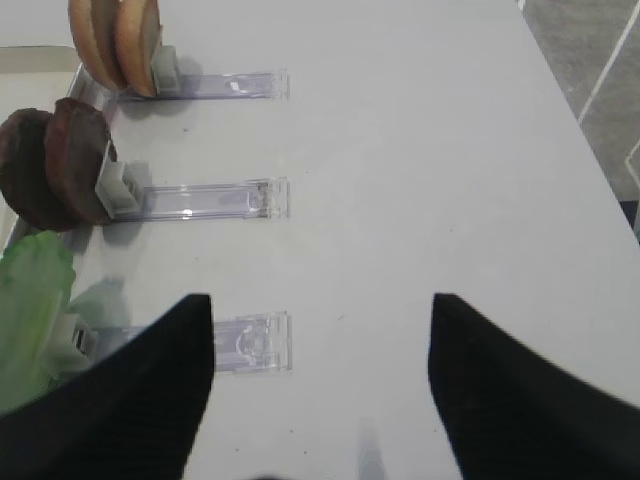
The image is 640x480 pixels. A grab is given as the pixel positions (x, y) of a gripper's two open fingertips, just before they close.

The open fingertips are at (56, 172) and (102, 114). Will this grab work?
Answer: No

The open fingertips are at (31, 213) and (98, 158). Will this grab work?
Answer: No

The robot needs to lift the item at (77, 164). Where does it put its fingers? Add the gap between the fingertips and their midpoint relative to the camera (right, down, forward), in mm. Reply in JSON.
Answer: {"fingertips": [[39, 139], [120, 146]], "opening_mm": 60, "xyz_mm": [-174, -59, 353]}

